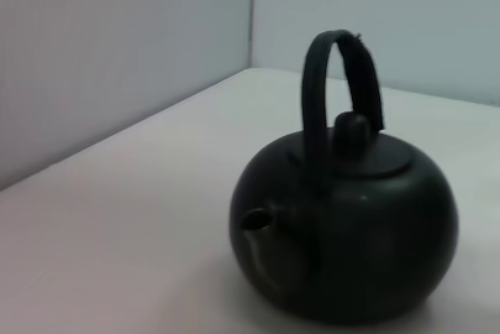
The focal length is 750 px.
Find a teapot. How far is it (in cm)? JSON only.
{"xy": [345, 223], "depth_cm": 38.3}
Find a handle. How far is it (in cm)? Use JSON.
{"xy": [359, 64], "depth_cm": 45.6}
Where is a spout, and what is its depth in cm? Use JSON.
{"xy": [279, 260], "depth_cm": 36.1}
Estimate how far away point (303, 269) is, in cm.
37.3
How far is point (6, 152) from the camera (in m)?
0.548
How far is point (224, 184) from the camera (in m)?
0.579
